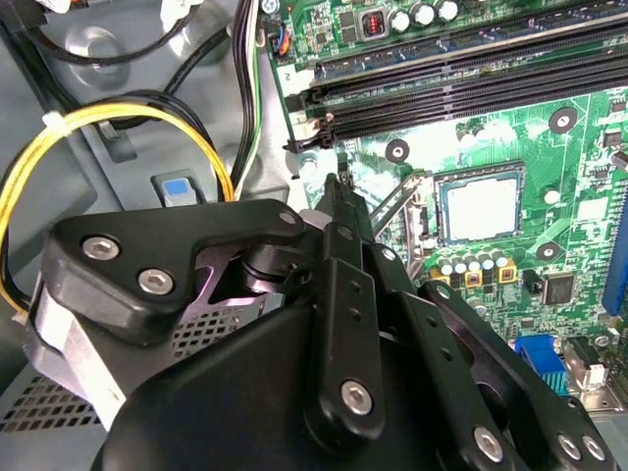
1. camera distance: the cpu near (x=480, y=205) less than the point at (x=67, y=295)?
Nope
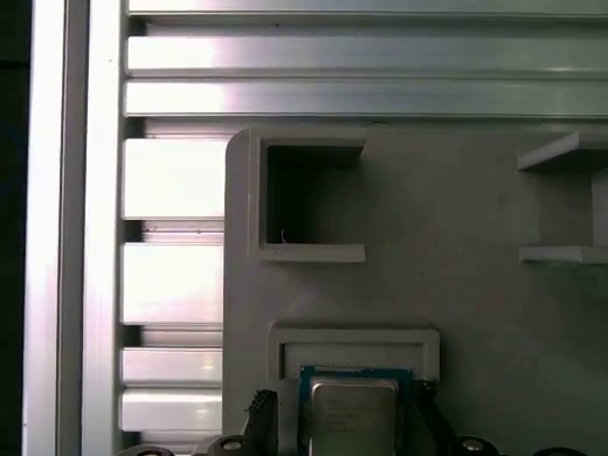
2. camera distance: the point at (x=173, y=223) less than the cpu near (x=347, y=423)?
Nope
